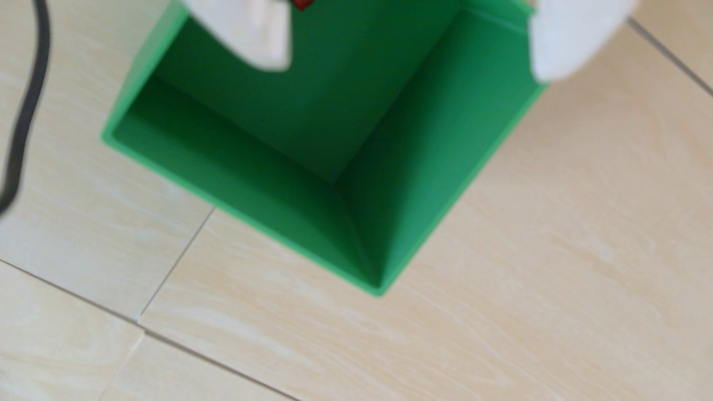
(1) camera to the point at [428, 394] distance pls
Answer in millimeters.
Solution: 313 millimeters
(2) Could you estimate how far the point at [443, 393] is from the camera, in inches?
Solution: 12.4 inches
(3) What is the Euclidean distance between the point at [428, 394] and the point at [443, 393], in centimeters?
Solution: 3.0 centimeters
